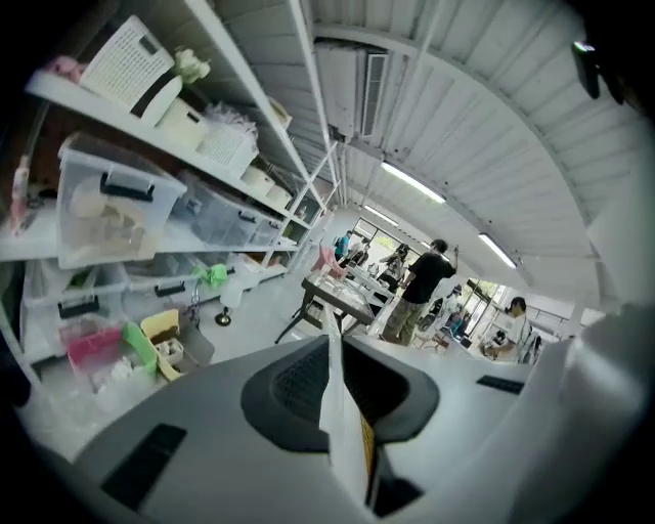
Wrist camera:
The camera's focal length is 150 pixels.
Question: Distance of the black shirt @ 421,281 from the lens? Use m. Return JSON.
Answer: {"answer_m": 1.80}

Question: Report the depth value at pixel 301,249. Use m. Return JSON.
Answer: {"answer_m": 2.86}

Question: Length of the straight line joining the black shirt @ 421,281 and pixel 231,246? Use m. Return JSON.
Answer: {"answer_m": 2.06}

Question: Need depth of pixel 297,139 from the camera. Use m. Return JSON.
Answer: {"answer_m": 1.58}

